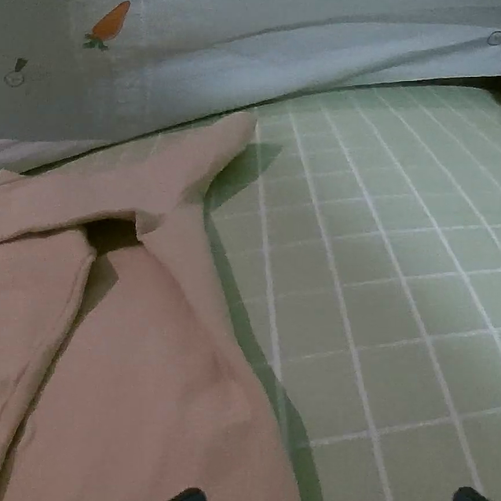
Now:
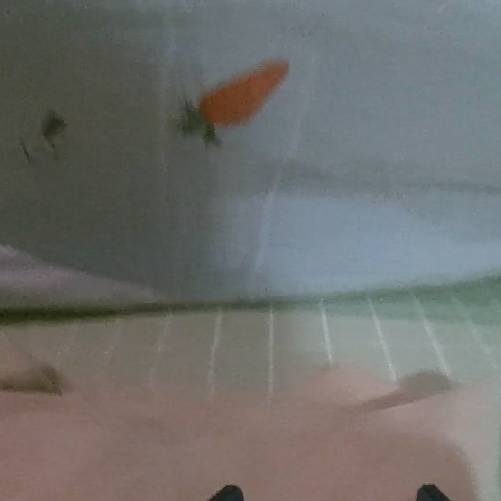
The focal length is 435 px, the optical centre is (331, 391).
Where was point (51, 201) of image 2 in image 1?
[26, 103]
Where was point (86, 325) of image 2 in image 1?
[54, 169]
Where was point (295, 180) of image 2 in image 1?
[153, 55]
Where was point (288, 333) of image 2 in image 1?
[166, 139]
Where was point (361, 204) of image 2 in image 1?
[196, 57]
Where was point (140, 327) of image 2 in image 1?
[85, 160]
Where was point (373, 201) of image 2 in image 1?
[203, 54]
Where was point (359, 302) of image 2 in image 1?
[217, 117]
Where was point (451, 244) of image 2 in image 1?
[269, 67]
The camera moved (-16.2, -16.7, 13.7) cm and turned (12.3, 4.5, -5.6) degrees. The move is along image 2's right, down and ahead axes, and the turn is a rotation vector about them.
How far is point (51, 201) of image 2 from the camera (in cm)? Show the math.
Match in image 1: (26, 103)
Lens distortion: too large to triangulate
Depth ≈ 22.6 cm
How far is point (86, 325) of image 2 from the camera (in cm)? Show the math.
Match in image 1: (54, 169)
Lens distortion: too large to triangulate
Depth ≈ 29.1 cm
